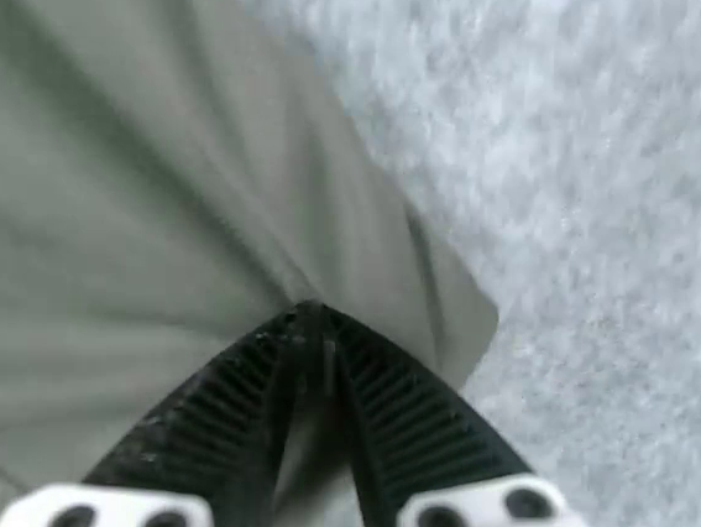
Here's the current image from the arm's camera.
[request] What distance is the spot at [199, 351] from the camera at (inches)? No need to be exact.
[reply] 5 in
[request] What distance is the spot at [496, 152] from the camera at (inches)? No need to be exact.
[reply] 5 in
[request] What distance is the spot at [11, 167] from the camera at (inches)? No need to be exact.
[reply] 4 in
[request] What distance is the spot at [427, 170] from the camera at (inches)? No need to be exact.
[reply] 5 in
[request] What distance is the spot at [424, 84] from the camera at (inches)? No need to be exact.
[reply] 4 in
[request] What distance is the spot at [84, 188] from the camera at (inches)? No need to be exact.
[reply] 4 in
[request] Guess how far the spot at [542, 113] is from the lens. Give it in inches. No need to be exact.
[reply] 5 in
